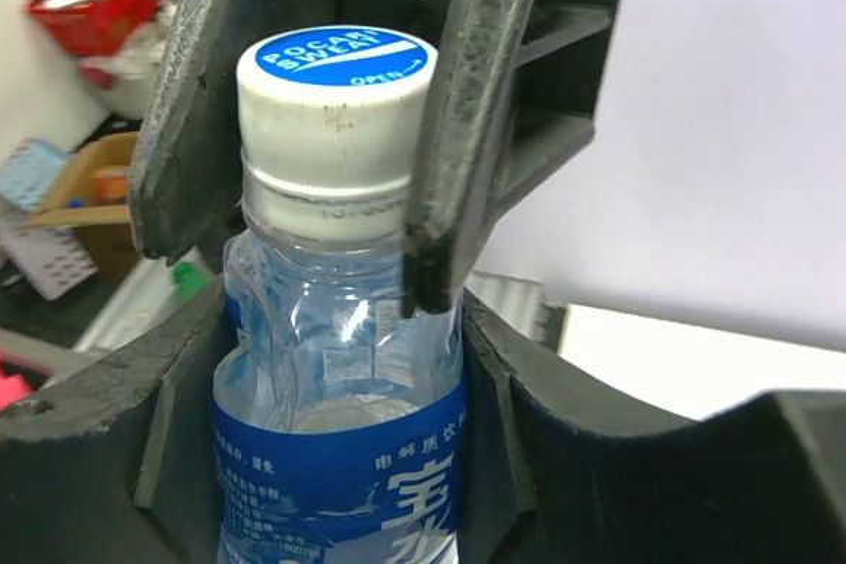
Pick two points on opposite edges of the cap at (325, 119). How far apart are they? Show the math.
Physical span ≈ 3.4 cm
Edge pixels: (302, 237), (344, 26)
Span in the image = sqrt((344 - 302)^2 + (237 - 26)^2) = 215 px
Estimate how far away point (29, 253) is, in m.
2.106
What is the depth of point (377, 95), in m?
0.084
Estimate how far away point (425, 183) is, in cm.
7.3
